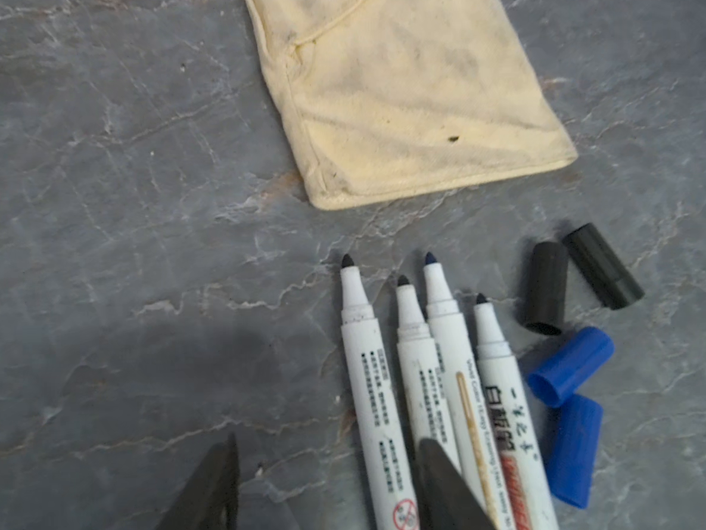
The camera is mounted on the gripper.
Q1. How far is the pen at (374, 394) from my fingertips, in cm? Round it.
A1. The gap from the gripper tips to the pen at (374, 394) is around 4 cm.

Q2. If the jaws kept going straight ahead, would they pass within 4 cm of the blue cap at (553, 382)?
A2. No.

Q3. Please estimate the fingertips' distance from the black cap at (612, 282). Give it in cm. Round it.
A3. The black cap at (612, 282) sits 15 cm from the gripper's fingertips.

Q4. What's the remaining forward stroke to the blue cap at (553, 382), in cm? Round it.
A4. Moving straight along its axis, the tool tip reaches the level of the blue cap at (553, 382) after 5 cm.

